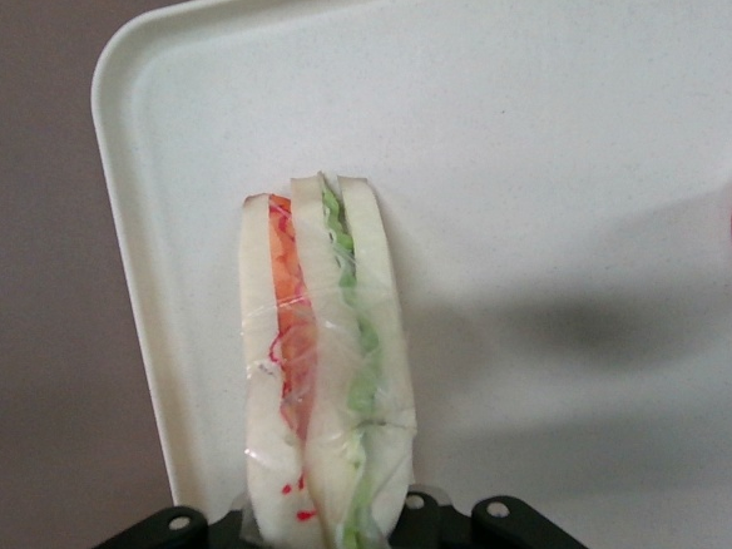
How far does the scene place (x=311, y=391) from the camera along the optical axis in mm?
117

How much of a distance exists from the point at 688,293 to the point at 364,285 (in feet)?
0.40

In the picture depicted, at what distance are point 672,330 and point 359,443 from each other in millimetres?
134

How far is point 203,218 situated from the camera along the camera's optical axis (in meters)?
0.20

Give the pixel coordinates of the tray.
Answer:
[535, 164]

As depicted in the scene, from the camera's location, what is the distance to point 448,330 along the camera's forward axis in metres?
0.19

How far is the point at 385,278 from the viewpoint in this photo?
14.6cm

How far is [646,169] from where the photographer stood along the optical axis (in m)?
0.17

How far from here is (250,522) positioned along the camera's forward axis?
10.7cm

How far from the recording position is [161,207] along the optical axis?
20.3 cm

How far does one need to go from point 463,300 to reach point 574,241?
0.152ft

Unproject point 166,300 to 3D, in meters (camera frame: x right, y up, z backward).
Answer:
(-0.084, -0.011, -0.206)

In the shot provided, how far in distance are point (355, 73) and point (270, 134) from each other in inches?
1.60

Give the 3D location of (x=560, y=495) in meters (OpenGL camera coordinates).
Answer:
(0.076, -0.087, -0.186)

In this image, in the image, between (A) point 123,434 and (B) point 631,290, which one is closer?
(B) point 631,290

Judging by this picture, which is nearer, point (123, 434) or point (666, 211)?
point (666, 211)

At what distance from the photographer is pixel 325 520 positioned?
0.10m

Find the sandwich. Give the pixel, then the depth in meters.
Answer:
[329,367], 0.121 meters
